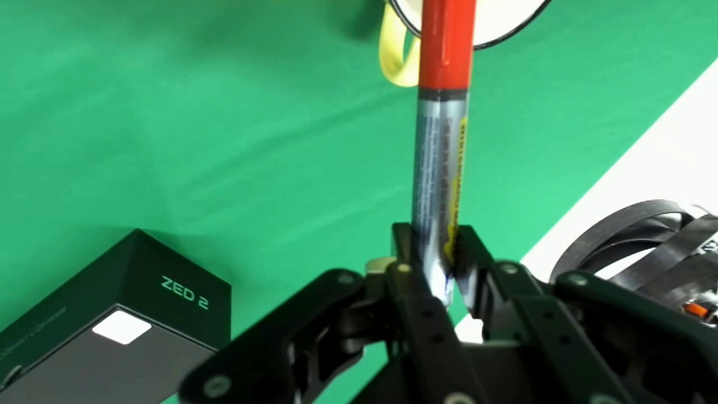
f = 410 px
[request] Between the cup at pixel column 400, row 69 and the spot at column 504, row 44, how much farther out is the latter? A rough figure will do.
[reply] 74 millimeters.
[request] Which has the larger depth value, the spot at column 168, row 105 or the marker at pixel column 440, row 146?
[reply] The spot at column 168, row 105.
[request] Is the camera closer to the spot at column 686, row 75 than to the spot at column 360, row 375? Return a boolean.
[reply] True
